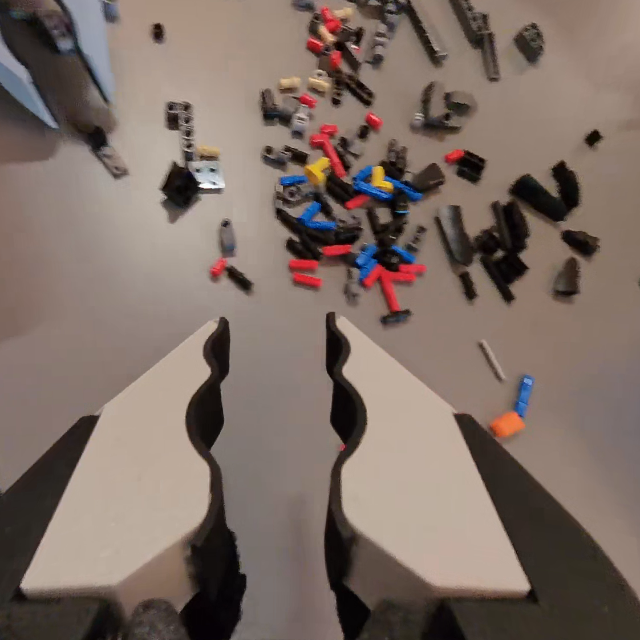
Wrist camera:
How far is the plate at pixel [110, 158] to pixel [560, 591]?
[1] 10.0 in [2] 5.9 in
[1] 10.0 in
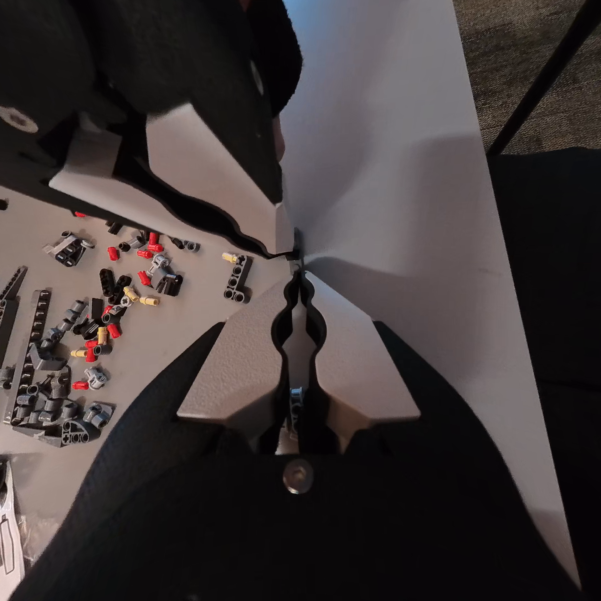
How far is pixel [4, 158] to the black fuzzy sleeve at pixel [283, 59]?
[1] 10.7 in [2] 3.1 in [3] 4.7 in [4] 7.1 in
[2] 3.1 in
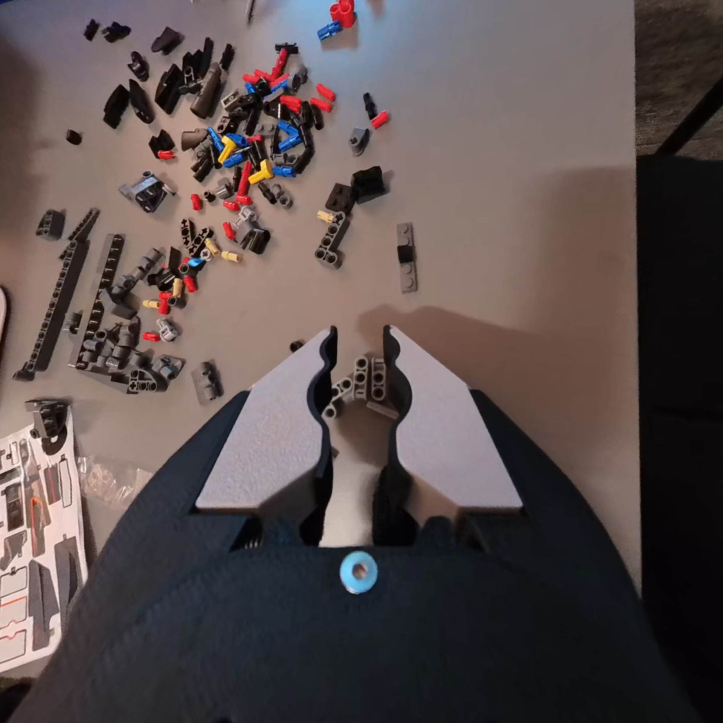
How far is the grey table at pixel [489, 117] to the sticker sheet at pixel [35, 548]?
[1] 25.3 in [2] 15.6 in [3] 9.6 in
[2] 15.6 in
